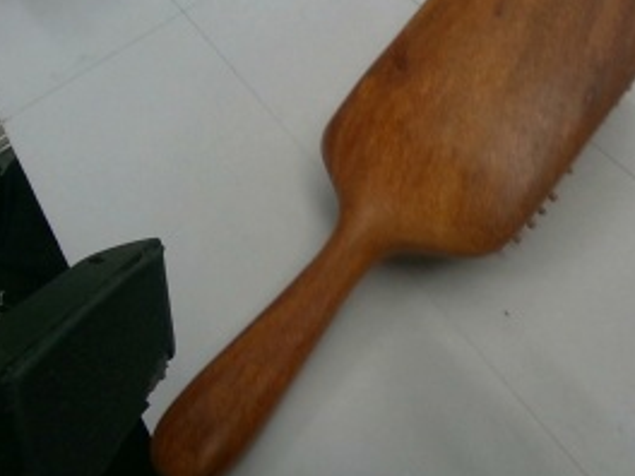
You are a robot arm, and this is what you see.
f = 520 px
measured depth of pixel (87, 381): 2.8 inches
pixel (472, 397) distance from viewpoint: 6.8 inches
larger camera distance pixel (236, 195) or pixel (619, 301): Pixel (236, 195)
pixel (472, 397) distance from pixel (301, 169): 4.6 inches
